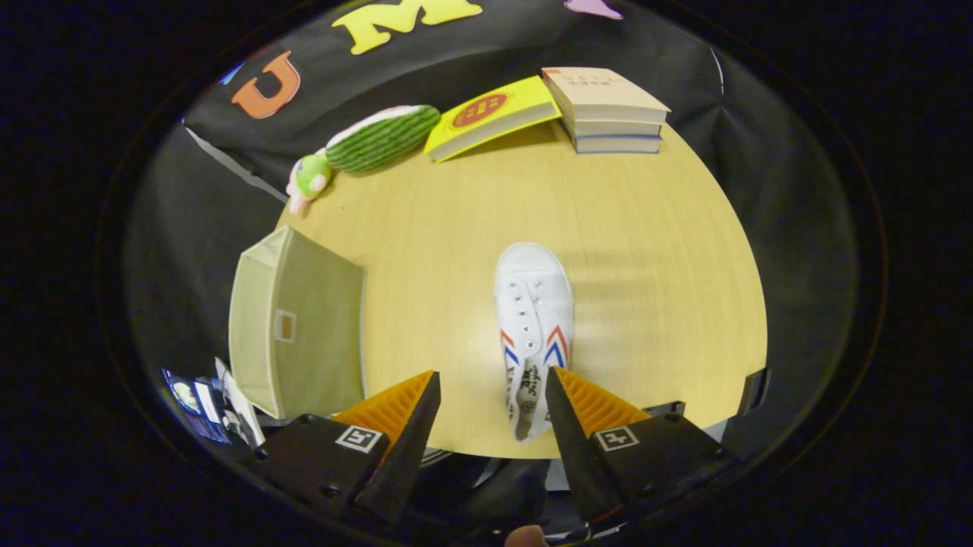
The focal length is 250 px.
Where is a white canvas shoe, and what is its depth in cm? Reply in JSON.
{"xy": [531, 319], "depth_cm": 23.9}
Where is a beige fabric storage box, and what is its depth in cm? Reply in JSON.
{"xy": [296, 327], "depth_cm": 22.4}
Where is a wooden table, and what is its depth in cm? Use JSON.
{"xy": [654, 251], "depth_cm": 27.3}
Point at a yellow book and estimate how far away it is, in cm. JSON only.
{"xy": [490, 114], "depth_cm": 34.2}
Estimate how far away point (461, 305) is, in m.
0.312
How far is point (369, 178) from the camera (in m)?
0.493
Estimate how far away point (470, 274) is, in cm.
32.6
